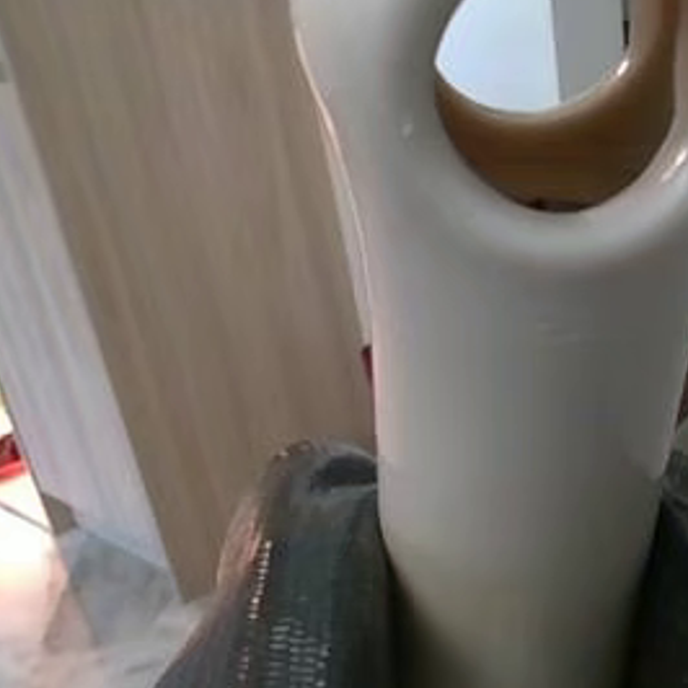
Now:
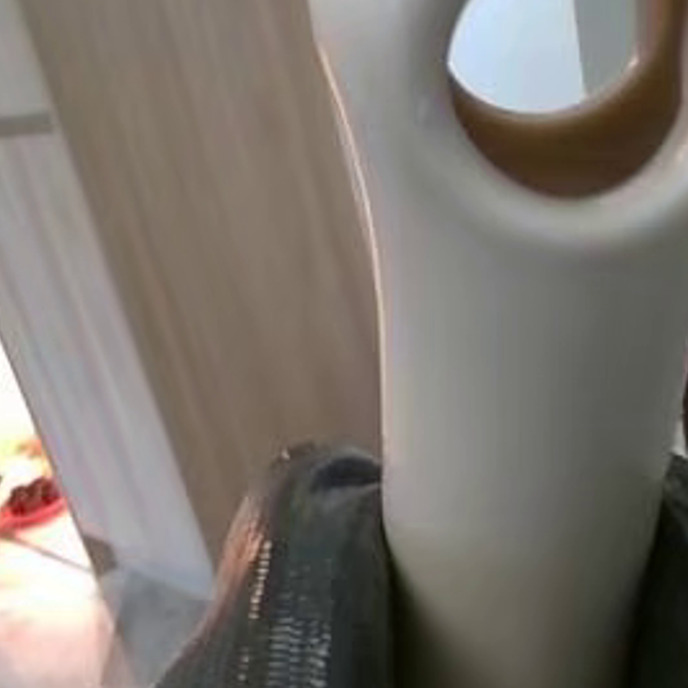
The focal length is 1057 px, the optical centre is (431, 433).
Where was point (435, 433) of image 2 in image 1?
moved
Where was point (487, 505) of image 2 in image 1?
moved
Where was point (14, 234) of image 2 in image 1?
out of view
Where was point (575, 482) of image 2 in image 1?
moved
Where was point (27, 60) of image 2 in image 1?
out of view
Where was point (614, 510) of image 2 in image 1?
on the gripper
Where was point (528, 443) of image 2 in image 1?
moved
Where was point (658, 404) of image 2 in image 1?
on the gripper
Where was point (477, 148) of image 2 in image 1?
on the gripper
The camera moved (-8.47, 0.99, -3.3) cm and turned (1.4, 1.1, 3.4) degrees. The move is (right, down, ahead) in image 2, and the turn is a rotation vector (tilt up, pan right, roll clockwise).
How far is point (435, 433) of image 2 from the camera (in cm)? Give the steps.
In image 1: it moved, so can't triangulate
Depth by eye: about 7.0 cm
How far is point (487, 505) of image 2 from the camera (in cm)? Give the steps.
In image 1: it moved, so can't triangulate
Depth by eye: about 7.1 cm
